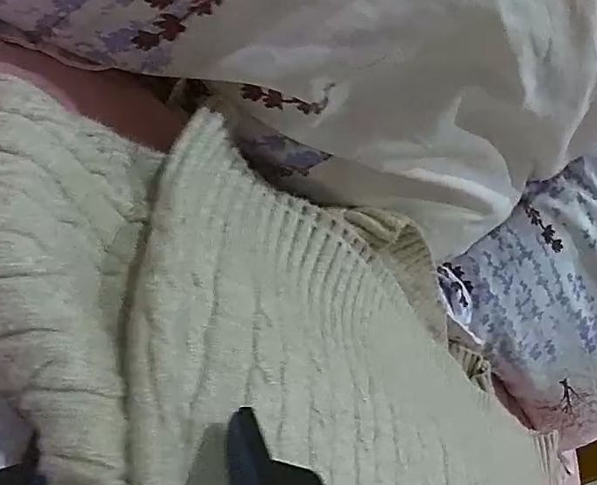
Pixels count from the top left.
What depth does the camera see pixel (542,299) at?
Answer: 34.0 cm
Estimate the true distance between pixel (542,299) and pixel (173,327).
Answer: 29.3 cm
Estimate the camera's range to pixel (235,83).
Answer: 17.8 cm
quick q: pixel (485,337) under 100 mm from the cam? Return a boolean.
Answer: False
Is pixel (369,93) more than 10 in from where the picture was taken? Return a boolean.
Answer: False
